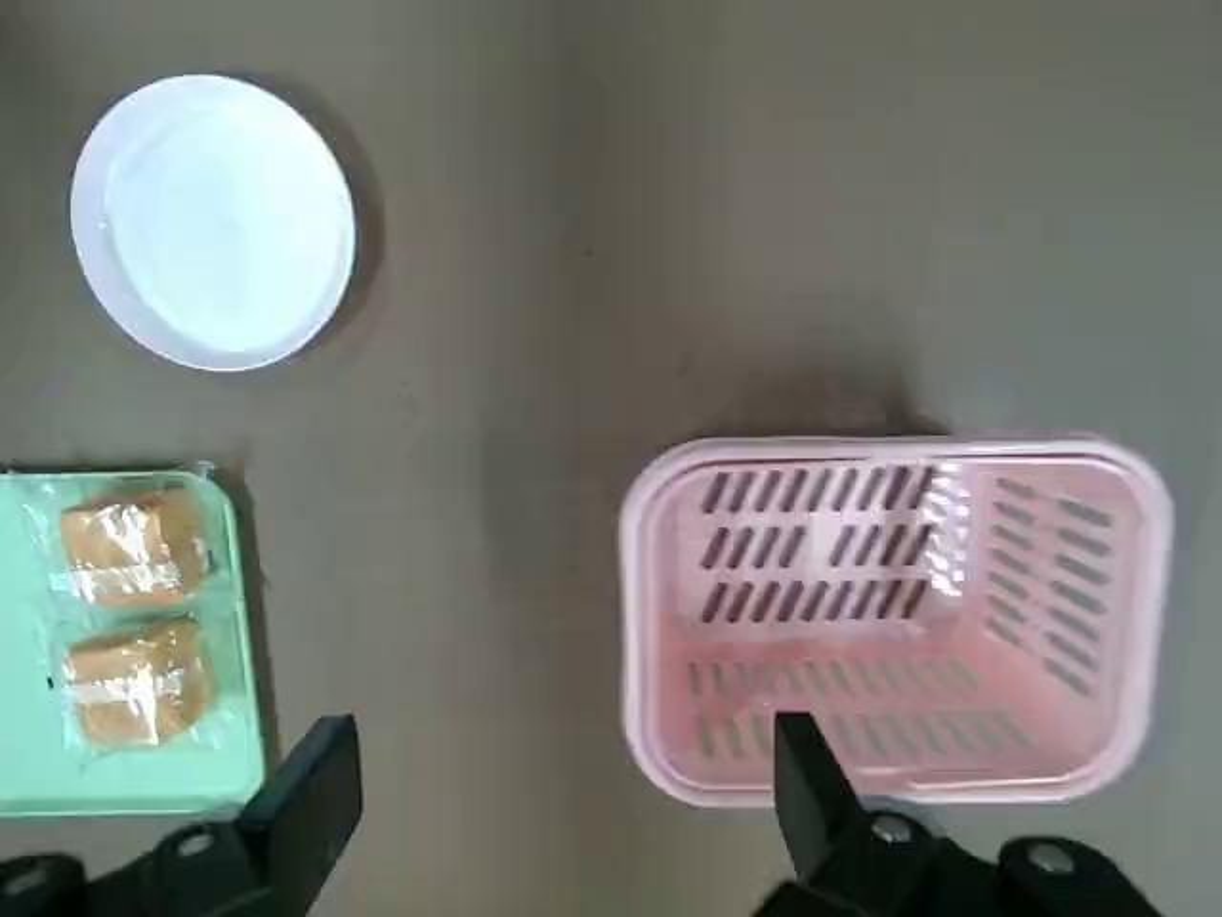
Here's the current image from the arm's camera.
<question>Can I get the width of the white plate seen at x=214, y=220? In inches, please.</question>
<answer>7 in</answer>
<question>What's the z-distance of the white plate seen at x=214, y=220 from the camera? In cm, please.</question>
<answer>49 cm</answer>
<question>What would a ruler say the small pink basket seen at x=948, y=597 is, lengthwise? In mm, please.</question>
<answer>282 mm</answer>
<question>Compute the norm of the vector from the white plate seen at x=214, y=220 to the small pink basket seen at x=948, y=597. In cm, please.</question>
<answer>58 cm</answer>
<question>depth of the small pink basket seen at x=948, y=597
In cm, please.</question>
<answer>54 cm</answer>
